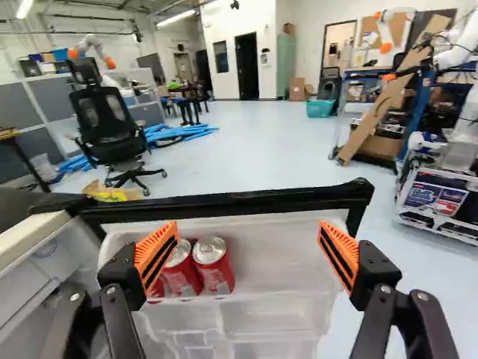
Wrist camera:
Would the turquoise basket at (319, 108) survive a crop that discards the right half of the image?
A: yes
B: no
B
Is a rightward sweep from the image centre the one that risks meeting the turquoise basket at (319, 108)?
A: yes
B: no
A
